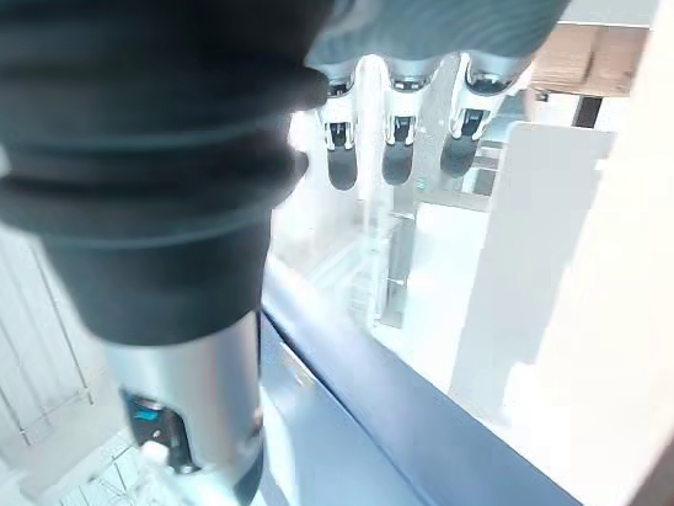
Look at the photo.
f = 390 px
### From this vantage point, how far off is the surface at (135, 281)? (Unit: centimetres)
6.9

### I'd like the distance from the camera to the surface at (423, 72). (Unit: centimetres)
11.6

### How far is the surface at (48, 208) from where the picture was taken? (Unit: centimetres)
5.9

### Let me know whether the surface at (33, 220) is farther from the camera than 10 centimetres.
No

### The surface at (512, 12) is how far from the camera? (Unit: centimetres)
8.4

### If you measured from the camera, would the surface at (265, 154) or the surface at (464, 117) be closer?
surface at (265, 154)

